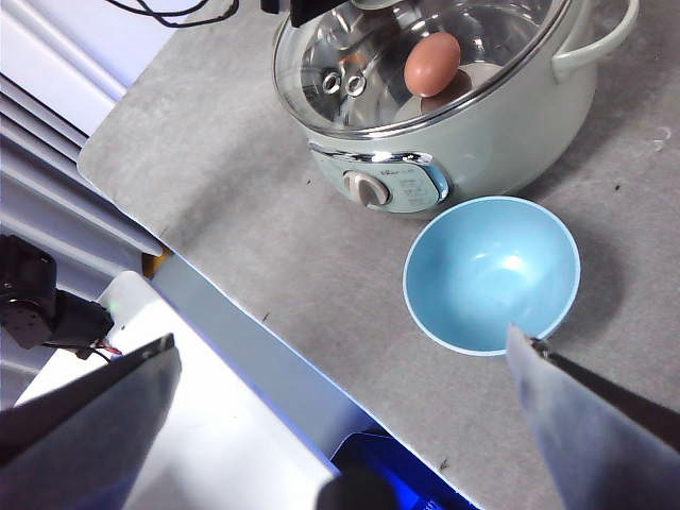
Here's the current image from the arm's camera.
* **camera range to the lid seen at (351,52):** 44cm
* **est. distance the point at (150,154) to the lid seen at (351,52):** 39cm
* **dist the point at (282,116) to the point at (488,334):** 38cm
